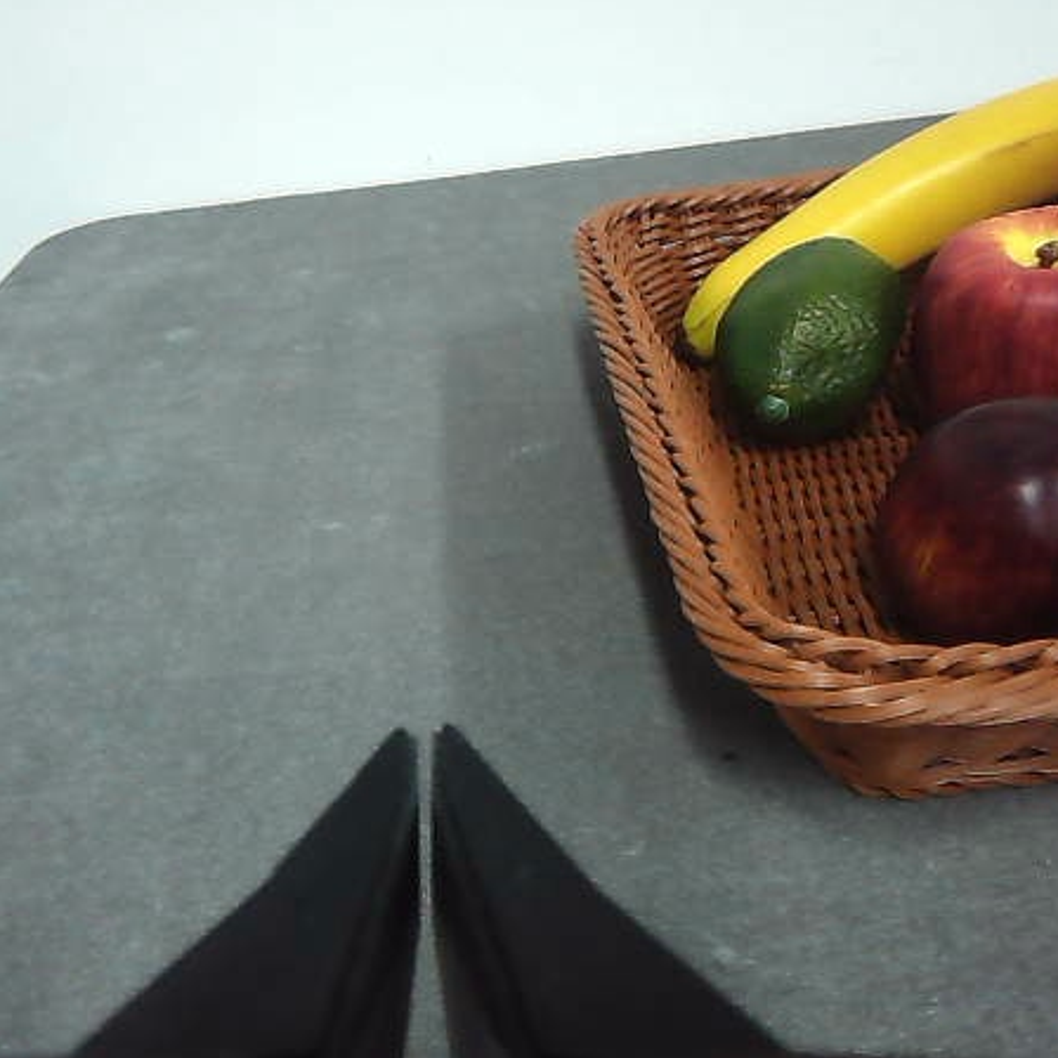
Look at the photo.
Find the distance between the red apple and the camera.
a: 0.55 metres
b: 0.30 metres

b: 0.30 metres

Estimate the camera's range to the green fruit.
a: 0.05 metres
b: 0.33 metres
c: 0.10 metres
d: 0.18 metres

b: 0.33 metres

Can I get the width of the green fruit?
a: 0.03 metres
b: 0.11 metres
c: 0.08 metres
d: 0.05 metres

d: 0.05 metres

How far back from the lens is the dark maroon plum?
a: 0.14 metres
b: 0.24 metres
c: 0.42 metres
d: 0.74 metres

b: 0.24 metres

